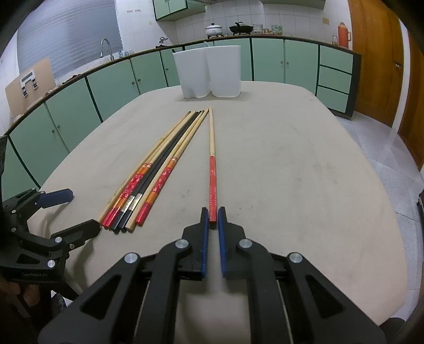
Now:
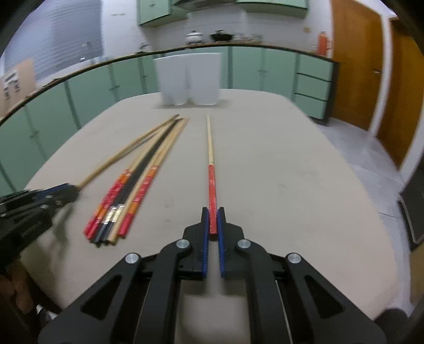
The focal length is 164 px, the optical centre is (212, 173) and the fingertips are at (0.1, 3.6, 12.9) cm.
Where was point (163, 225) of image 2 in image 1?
[178, 214]
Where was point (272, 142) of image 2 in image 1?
[290, 135]
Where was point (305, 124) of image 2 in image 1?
[325, 118]
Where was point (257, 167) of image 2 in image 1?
[273, 160]
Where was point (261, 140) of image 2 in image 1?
[279, 133]
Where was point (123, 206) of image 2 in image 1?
[142, 195]
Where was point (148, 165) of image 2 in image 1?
[168, 157]
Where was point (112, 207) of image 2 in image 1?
[131, 196]
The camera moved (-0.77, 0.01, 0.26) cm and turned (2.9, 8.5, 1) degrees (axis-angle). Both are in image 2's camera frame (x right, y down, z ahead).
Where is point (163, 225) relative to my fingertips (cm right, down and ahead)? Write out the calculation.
Same point in image 1: (178, 214)
Lens distortion: too large to triangulate
Depth ≈ 12.7 cm
Right of the camera ≈ -4.1 cm
Down from the camera ≈ 4.3 cm
From the fingertips = (right, down, depth) − fingertips = (-4.1, 4.3, 12.7) − (0.1, 3.6, 12.9) = (-4.2, 0.7, -0.2) cm
Between the fingers? maybe
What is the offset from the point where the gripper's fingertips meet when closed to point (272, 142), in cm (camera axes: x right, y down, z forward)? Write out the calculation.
Same point in image 1: (290, 135)
Lens distortion: too large to triangulate
Depth ≈ 22.1 cm
Right of the camera ≈ 8.6 cm
Down from the camera ≈ -4.5 cm
From the fingertips = (right, down, depth) − fingertips = (8.6, -4.5, 22.1) − (0.1, 3.6, 12.9) = (8.5, -8.1, 9.2) cm
Between the fingers? no
